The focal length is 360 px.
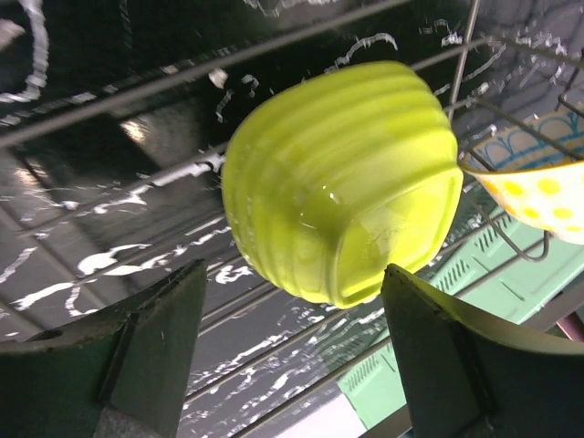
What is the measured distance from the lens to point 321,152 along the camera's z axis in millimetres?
114

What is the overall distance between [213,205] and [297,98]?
75 millimetres

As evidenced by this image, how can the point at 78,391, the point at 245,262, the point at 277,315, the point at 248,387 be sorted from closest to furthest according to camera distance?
the point at 78,391 < the point at 245,262 < the point at 277,315 < the point at 248,387

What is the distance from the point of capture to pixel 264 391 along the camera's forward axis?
0.37 metres

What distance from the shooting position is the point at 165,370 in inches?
4.09

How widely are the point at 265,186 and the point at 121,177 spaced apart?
64 millimetres

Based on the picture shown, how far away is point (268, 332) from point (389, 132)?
0.21 meters

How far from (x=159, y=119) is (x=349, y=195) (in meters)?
0.08

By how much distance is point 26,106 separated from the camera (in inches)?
4.44

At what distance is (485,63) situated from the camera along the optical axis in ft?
0.69

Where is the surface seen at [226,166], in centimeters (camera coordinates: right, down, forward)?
(-2.6, -2.1, 13.4)

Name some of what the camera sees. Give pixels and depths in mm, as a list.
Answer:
- cream dotted bowl [538, 187]: 158 mm
- yellow-green bowl [342, 178]: 112 mm

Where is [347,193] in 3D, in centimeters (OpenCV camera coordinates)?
(1.6, -0.9, 11.2)

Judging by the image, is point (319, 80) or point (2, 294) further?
point (2, 294)

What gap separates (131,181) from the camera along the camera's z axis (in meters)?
0.15

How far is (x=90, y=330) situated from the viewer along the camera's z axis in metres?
0.08

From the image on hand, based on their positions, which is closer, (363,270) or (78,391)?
(78,391)

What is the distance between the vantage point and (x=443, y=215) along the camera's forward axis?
14.5 centimetres
